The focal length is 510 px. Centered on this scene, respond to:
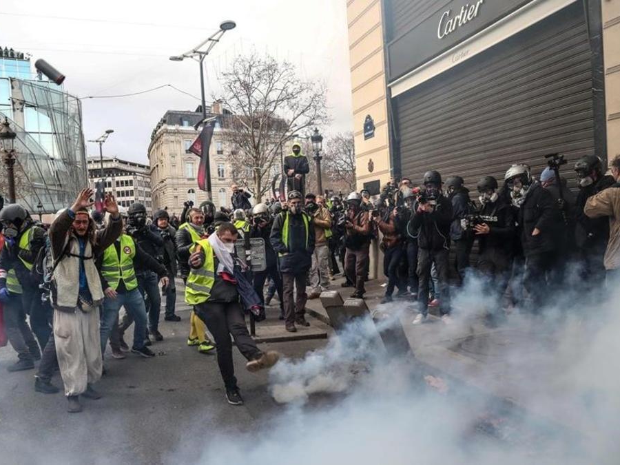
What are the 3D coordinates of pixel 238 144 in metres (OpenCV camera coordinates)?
(-4.04, -4.93, 28.40)

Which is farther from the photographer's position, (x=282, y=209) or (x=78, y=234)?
(x=282, y=209)

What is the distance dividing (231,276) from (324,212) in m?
4.23

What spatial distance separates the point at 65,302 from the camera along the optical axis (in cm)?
433

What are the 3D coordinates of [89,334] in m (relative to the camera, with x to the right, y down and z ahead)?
(-2.03, 0.94, 4.61)

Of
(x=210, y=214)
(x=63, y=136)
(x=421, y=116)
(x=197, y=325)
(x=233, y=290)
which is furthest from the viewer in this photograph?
(x=63, y=136)

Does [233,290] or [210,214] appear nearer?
[233,290]

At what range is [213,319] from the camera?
4390 millimetres

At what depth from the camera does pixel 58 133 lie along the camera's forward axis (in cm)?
3798

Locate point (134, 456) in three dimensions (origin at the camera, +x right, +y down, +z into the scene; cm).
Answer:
(-117, 149, 336)

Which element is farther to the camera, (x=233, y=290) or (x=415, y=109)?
(x=415, y=109)

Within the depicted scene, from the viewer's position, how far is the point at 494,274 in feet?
19.4

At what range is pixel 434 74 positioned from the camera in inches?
370

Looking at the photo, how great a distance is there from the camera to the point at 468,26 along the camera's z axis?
8304 mm

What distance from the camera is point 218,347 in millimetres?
4364

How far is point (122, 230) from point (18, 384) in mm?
1906

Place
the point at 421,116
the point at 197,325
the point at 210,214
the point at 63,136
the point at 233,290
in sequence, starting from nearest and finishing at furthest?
the point at 233,290, the point at 197,325, the point at 210,214, the point at 421,116, the point at 63,136

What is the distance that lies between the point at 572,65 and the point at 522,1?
1.30 meters

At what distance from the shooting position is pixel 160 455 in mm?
3361

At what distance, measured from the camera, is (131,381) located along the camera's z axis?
16.7 ft

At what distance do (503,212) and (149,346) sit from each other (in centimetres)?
460

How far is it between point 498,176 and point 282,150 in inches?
1060

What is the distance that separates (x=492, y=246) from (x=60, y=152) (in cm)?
3906
